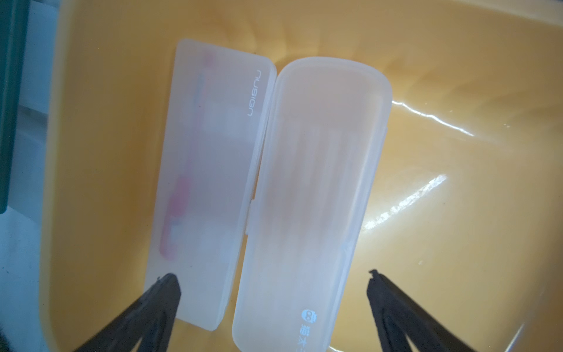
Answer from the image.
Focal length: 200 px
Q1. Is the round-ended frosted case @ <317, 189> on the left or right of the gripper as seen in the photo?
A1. Should be right.

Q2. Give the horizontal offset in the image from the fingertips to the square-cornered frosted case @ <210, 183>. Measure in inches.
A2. About 1.9 in left.

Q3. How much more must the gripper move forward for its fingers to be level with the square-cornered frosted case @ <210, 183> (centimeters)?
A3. 6.5 cm from the fingertips.

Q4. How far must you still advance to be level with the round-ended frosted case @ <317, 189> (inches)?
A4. I'd say 2.1 in.

